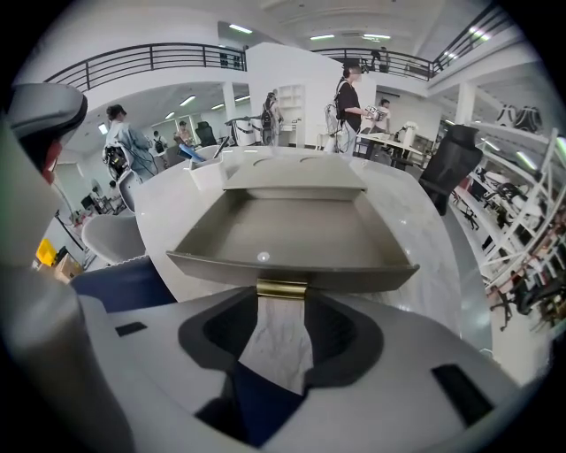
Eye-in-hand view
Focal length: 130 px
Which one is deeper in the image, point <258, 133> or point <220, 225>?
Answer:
Point <258, 133>, it's more distant.
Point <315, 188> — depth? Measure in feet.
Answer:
Somewhere near 0.7 feet.
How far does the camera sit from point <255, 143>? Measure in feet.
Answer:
12.9 feet or so.
